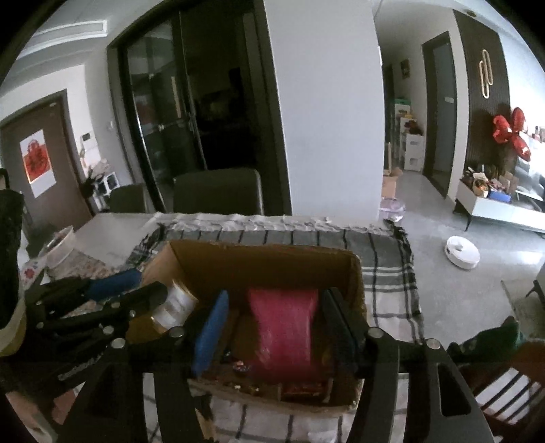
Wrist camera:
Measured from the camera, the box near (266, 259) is 0.22 m away.
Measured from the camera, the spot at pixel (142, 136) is 1.48 m away.
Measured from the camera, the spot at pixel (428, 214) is 1.70 m away.
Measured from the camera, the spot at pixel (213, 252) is 0.24 m away.
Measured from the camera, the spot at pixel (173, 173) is 1.67 m away.
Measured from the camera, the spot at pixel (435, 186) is 2.17 m away.
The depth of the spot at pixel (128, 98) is 1.25 m.
